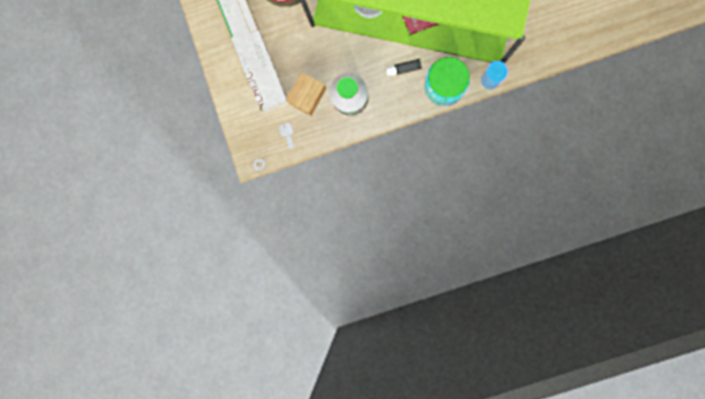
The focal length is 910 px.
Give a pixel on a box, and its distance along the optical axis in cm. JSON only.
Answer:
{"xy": [250, 46], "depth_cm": 137.2}

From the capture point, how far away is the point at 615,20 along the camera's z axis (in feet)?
4.558

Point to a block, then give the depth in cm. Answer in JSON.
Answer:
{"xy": [305, 94], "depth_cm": 134.9}

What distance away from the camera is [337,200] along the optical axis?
228.2 cm

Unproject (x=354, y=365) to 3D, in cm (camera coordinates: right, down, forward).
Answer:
(0.1, 28.9, 161.1)

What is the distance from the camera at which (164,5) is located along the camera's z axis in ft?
7.549

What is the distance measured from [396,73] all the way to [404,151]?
89.0 centimetres

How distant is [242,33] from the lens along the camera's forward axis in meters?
1.373

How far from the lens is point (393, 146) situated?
7.473ft

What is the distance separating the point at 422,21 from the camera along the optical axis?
4.456 ft

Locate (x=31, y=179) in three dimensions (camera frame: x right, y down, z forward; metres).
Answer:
(-0.835, -0.052, 2.311)

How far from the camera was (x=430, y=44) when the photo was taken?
54.49 inches

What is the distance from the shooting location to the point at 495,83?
1.323 m
